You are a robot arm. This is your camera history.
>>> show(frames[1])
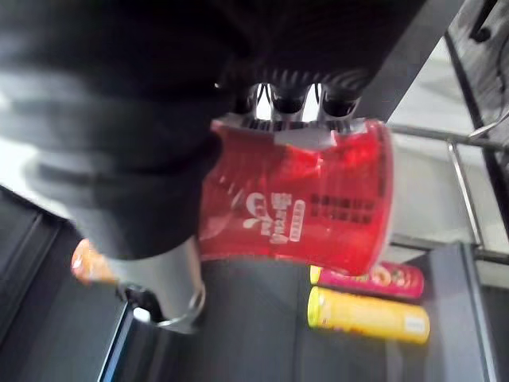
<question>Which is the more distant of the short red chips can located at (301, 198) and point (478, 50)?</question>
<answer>point (478, 50)</answer>
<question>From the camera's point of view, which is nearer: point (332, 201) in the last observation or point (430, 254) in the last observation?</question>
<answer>point (332, 201) in the last observation</answer>
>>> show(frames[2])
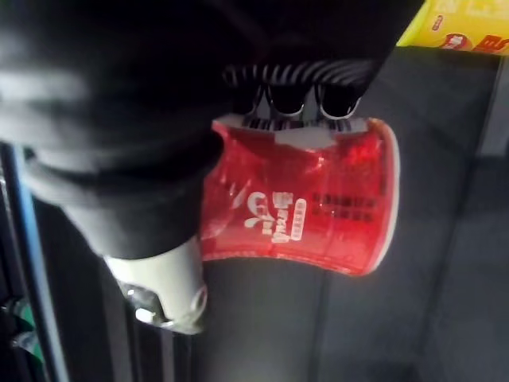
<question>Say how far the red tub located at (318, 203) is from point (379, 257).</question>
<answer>3.5 centimeters</answer>
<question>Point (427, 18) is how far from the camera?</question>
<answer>20.2 centimeters</answer>
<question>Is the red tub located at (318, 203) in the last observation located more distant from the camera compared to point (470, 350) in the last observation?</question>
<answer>no</answer>
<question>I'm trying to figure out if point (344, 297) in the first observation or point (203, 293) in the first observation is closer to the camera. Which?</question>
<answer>point (203, 293) in the first observation</answer>
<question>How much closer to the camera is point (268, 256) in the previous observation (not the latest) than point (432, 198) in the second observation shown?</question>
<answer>26.0 centimeters</answer>
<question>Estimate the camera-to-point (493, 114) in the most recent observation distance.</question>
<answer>32.2 centimeters</answer>
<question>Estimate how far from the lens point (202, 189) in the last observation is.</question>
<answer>6.4 centimeters</answer>
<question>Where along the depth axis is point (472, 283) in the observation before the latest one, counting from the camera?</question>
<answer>34.9 centimeters</answer>
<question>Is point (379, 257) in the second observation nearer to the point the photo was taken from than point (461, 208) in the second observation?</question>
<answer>yes</answer>
